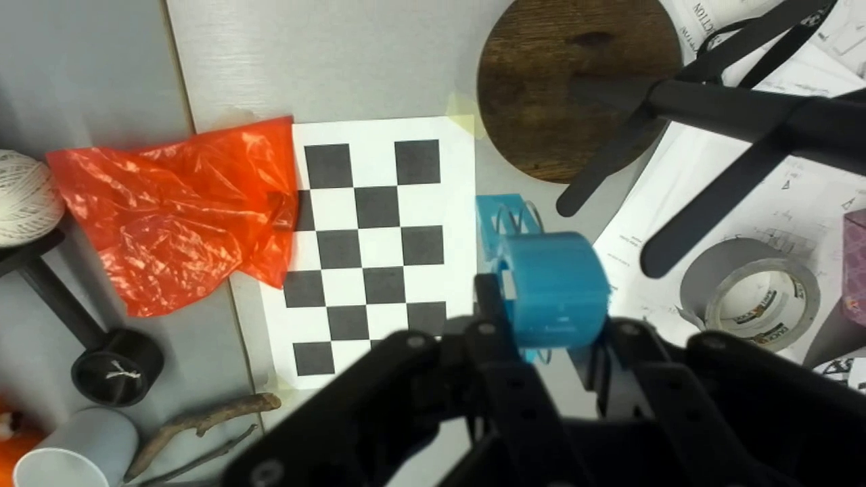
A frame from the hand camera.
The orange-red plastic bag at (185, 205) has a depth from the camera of 43 cm.
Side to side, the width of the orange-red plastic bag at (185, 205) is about 18 cm.
